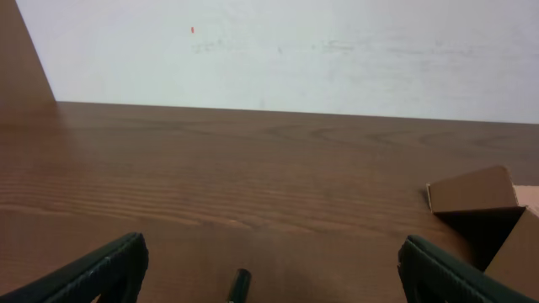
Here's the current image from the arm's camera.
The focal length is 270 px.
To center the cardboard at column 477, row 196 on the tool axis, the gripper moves 21 cm right and 9 cm down.
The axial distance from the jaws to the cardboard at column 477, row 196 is 16 cm.
